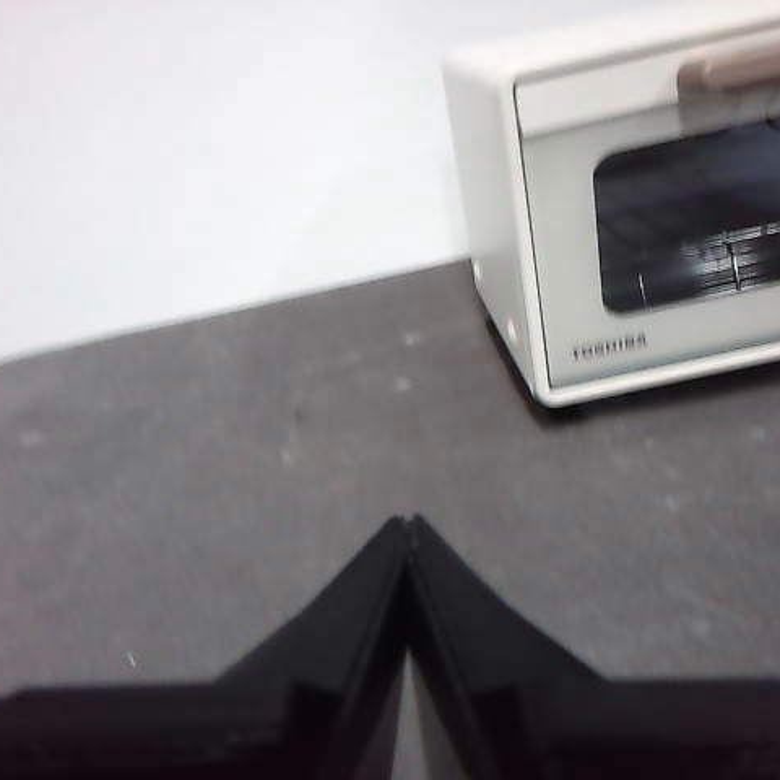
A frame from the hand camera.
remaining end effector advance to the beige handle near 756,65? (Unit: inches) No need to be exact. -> In the gripper's forward direction, the gap from the tips to the beige handle near 756,65 measures 9 inches.
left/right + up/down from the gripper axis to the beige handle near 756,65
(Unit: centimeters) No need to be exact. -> Aligning the claw with the beige handle near 756,65 in gripper coordinates takes 15 centimeters right and 9 centimeters up.
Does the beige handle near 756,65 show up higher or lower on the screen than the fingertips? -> In the picture, the beige handle near 756,65 appears higher than the fingertips.
